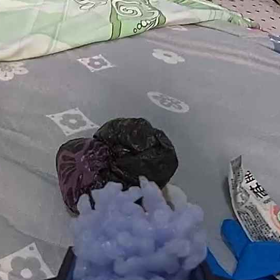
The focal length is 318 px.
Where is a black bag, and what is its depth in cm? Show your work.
Location: (127, 158)
Opposite edges: (58, 177), (172, 143)
Apparent size = √((172 - 58)² + (177 - 143)²) = 119 px
Physical size ≈ 7.9 cm
Distance = focal length · physical size / apparent size = 318 · 7.9 / 119 = 21.1 cm
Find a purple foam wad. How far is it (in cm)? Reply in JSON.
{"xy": [139, 265], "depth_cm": 9.2}
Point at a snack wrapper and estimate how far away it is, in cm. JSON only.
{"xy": [262, 212], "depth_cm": 22.9}
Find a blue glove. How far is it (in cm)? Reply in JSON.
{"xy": [266, 279], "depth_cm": 20.1}
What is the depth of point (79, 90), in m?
0.327
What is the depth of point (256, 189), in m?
0.245
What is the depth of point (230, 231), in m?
0.226
